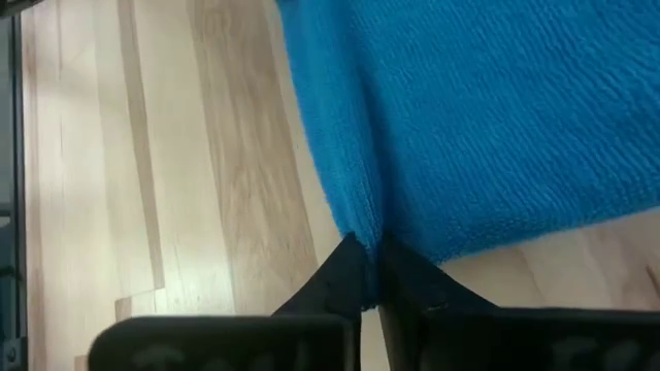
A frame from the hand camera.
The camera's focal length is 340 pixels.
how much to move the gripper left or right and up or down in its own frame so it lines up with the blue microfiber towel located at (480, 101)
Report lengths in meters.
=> Right by 0.038 m, up by 0.044 m
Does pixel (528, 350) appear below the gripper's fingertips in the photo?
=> Yes
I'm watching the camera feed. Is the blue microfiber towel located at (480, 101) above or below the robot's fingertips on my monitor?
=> Above
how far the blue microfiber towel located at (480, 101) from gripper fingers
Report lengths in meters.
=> About 0.060 m
